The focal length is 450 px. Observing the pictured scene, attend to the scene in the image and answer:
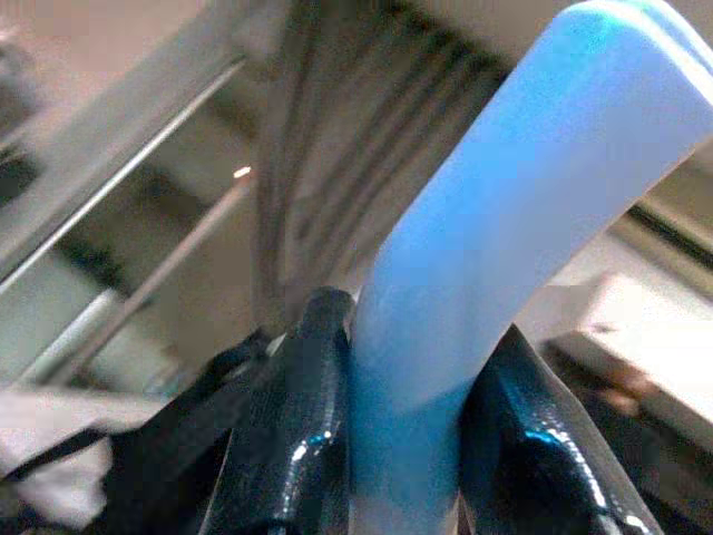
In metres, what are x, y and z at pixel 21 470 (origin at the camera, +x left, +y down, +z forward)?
(0.348, 0.217, 0.468)

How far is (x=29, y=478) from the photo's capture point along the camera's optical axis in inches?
18.81

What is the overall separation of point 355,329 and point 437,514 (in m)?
0.04

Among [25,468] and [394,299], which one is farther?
[25,468]

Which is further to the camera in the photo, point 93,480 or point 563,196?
point 93,480

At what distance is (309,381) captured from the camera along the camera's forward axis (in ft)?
0.20

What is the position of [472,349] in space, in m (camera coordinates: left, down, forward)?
(-0.017, 0.012, 0.062)

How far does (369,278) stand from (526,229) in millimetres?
24

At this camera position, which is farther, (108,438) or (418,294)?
(108,438)

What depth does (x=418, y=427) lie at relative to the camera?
0.218 feet

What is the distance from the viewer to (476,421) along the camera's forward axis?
65 millimetres

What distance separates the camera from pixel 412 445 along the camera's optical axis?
0.222 ft

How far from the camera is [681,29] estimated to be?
0.06 m

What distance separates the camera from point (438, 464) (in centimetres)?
7.0

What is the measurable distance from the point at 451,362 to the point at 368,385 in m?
0.01

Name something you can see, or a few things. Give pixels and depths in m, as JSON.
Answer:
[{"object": "blue dustpan handle", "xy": [491, 223], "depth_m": 0.058}]

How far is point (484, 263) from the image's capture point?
0.06m

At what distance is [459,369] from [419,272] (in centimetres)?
1.5
